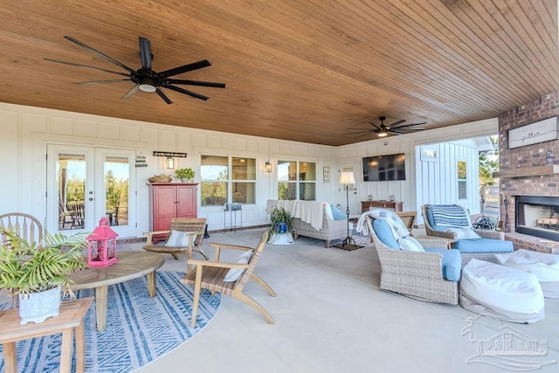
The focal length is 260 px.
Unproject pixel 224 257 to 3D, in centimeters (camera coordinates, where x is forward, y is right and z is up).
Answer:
(463, -96, -125)

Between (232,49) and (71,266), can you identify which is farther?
(232,49)

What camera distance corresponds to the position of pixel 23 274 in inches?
57.1

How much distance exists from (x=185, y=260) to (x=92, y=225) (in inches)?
110

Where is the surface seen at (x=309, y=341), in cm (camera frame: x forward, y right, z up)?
(210, 24, -124)

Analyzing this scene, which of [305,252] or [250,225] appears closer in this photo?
[305,252]

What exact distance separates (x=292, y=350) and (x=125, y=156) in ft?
19.3

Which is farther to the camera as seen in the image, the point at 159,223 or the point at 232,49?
the point at 159,223

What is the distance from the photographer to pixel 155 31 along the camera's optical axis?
8.77ft

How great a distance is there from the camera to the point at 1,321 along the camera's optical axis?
1.50 m

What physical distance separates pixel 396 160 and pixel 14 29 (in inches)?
330

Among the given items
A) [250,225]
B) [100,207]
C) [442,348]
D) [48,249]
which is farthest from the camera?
[250,225]

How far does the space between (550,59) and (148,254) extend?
5.70m

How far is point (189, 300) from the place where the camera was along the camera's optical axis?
9.46 feet

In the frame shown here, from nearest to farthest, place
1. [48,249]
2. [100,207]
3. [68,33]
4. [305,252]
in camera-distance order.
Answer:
[48,249]
[68,33]
[305,252]
[100,207]

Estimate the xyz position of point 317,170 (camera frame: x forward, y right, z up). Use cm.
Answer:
(979, 141, 58)

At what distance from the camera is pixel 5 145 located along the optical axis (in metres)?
4.95

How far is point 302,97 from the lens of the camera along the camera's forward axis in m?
4.66

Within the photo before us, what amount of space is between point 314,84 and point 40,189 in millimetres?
5685

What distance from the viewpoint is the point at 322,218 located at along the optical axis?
5.26 metres

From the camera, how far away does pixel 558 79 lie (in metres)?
4.07

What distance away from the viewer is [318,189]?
9797mm

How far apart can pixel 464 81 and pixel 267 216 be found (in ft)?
19.2
